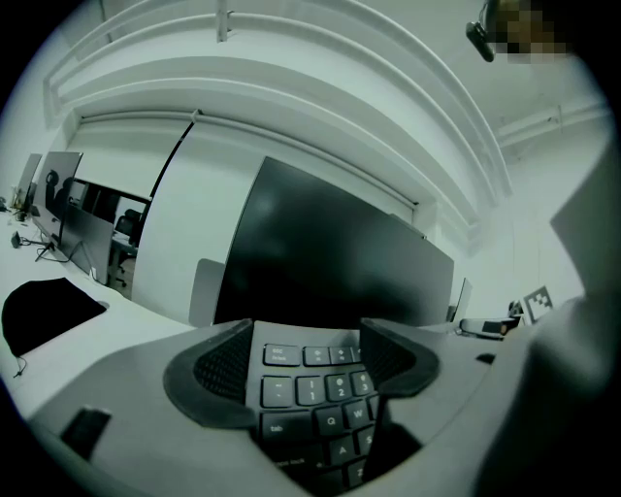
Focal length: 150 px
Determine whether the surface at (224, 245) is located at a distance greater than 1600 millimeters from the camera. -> No
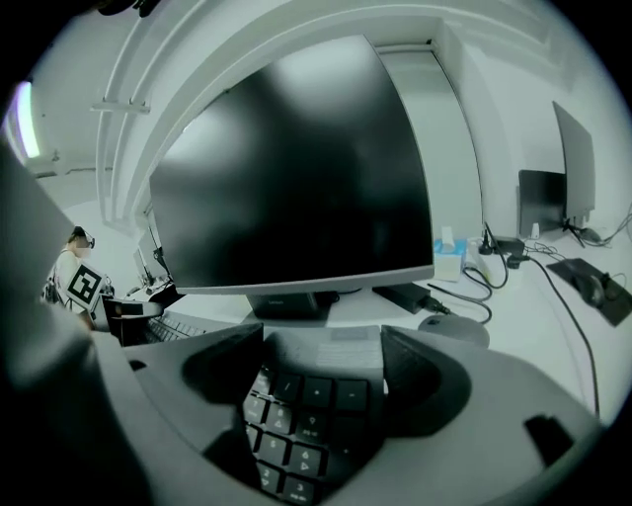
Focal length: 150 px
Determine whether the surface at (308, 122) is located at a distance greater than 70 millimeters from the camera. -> Yes
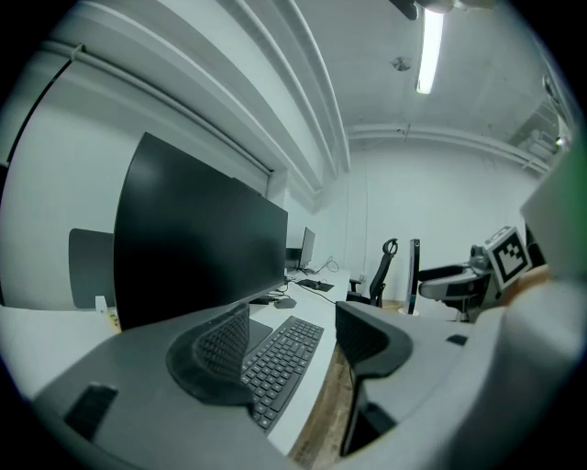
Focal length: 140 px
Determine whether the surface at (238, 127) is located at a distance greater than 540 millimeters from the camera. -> Yes
